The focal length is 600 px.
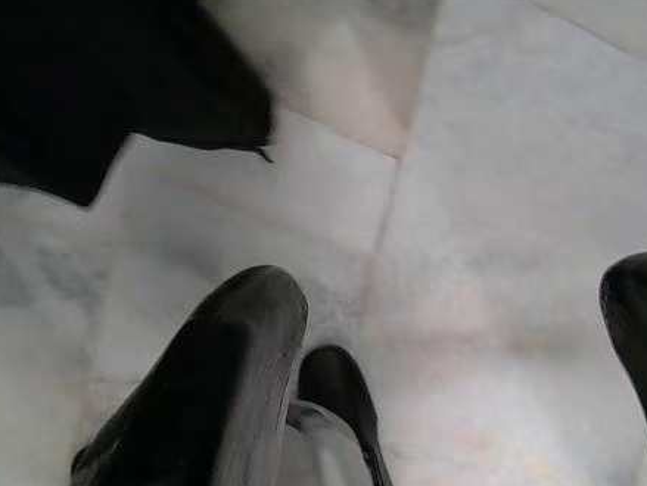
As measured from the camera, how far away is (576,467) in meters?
0.59

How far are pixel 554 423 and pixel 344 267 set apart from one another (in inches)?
10.77

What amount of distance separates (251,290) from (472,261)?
0.54 metres

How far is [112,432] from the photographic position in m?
0.06

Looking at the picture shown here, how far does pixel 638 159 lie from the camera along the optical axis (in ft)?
1.95

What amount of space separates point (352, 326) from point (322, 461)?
12.93 inches

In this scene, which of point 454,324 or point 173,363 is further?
point 454,324

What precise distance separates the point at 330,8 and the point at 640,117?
339 millimetres

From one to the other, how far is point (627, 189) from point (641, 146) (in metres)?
0.05

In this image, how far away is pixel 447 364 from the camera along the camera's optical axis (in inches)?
23.86

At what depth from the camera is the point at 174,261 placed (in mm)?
635

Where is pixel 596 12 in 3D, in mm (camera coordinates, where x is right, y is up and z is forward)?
(282, 238, 607)

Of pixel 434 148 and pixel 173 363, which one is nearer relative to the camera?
pixel 173 363

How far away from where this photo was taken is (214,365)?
6.7 centimetres

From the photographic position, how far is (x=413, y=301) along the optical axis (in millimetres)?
608

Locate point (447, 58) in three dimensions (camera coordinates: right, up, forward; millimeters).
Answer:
(129, 192, 620)

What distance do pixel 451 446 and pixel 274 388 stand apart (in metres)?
0.58

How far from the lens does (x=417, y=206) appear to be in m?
0.61

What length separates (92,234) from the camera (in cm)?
64.6

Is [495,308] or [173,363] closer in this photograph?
[173,363]

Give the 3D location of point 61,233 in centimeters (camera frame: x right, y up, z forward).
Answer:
(-27.7, 1.0, 65.0)
